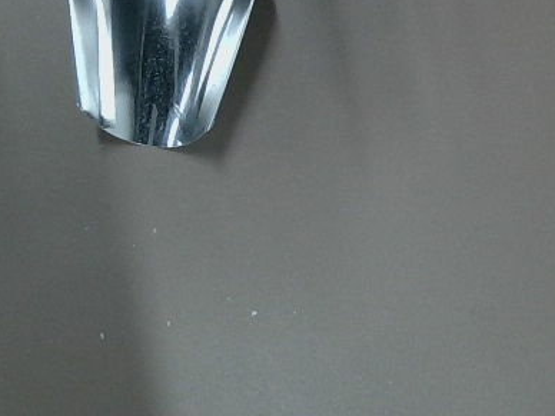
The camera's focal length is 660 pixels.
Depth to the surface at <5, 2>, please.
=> 34.8 cm
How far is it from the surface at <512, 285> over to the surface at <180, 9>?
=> 22.7 cm
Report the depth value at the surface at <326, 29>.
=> 35.4 cm
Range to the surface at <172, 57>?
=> 32.9 cm
